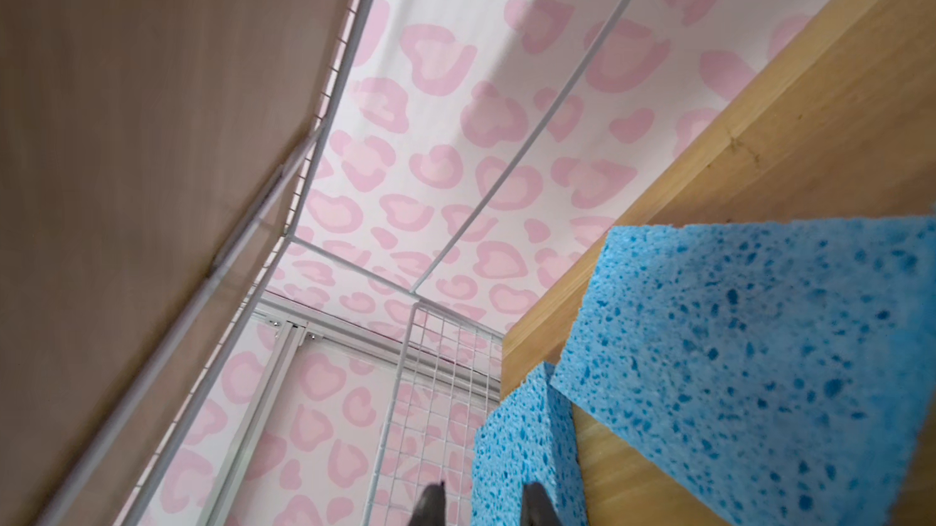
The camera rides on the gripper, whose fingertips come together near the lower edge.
how far to strafe and how far to raise or lower to aim at the blue sponge seen at <756, 349>
right 7.5 centimeters, up 1.8 centimeters
In this picture, how far from the camera is the blue sponge seen at <756, 349>?
around 11.4 centimeters
